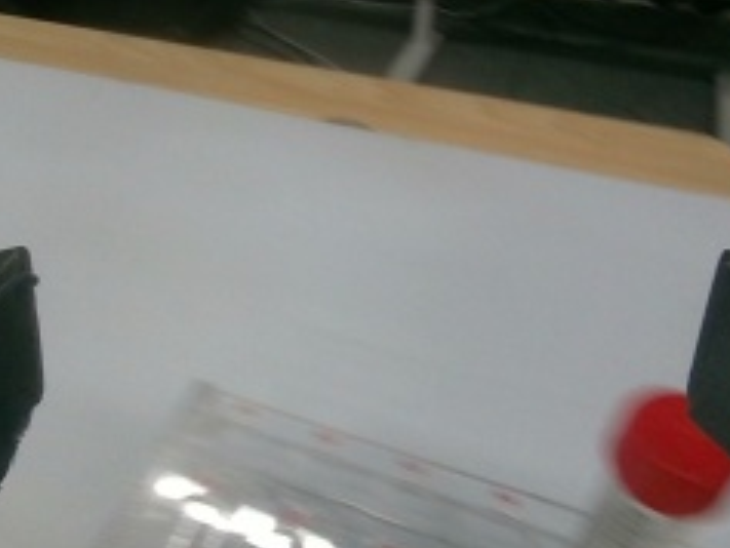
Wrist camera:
i need the depth for the point at 454,447
(A) 26.5 centimeters (B) 16.8 centimeters
Answer: A
i need the depth for the point at 60,60
(A) 49.8 centimeters (B) 82.8 centimeters
Answer: A
i need the depth for the point at 331,204
(A) 36.5 centimeters (B) 58.2 centimeters
Answer: A
i need the depth for the point at 688,63
(A) 253.9 centimeters (B) 122.8 centimeters (C) 176.6 centimeters
Answer: C
i need the depth for the point at 180,81
(A) 29.5 centimeters (B) 48.1 centimeters (C) 18.1 centimeters (D) 78.3 centimeters
Answer: B
i need the depth for the point at 161,13
(A) 246.3 centimeters (B) 154.8 centimeters
Answer: B
Report the point-to-point distance between the point at 331,204 and the point at 420,432.
(A) 14.4 centimeters (B) 27.5 centimeters
Answer: A
